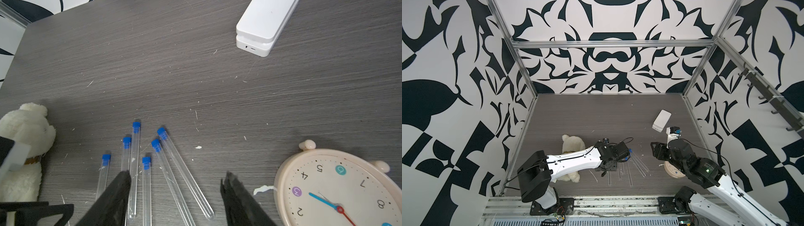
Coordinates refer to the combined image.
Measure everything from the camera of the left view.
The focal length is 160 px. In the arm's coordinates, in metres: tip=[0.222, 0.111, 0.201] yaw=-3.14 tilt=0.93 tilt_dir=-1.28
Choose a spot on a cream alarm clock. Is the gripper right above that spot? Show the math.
Cream alarm clock: pixel (343, 190)
Going straight down, the gripper lands at: (223, 169)
Gap right in the picture ≈ 0.142 m
Gap up in the picture ≈ -0.017 m
Picture right, in the arm's axes = (cos(yaw), sin(yaw)) = (cos(-3.14), sin(-3.14)) = (-1.000, -0.002)
Picture up, in the arm's axes = (-sin(yaw), cos(yaw)) = (0.002, -1.000)
Move = gap right × picture right + gap up × picture up = 0.142 × (-1.000, -0.002) + (-0.017) × (0.002, -1.000) = (-0.142, 0.017) m
New position = tip + move = (0.222, 0.111) + (-0.142, 0.017) = (0.080, 0.128) m
Length of the move = √((-0.142)² + 0.017²) = 0.143 m
Lined up (within 0.02 m)? 0.143 ≥ 0.02, so no
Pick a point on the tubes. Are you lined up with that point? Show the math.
Tubes: pixel (147, 190)
Going straight down, the gripper lands at: (223, 169)
Gap right in the picture ≈ -0.139 m
Gap up in the picture ≈ -0.036 m
Picture right, in the arm's axes = (cos(yaw), sin(yaw)) = (cos(-3.14), sin(-3.14)) = (-1.000, -0.002)
Picture up, in the arm's axes = (-sin(yaw), cos(yaw)) = (0.002, -1.000)
Move = gap right × picture right + gap up × picture up = -0.139 × (-1.000, -0.002) + (-0.036) × (0.002, -1.000) = (0.139, 0.036) m
New position = tip + move = (0.222, 0.111) + (0.139, 0.036) = (0.361, 0.147) m
Length of the move = √(0.139² + 0.036²) = 0.144 m
Lined up (within 0.02 m)? 0.144 ≥ 0.02, so no
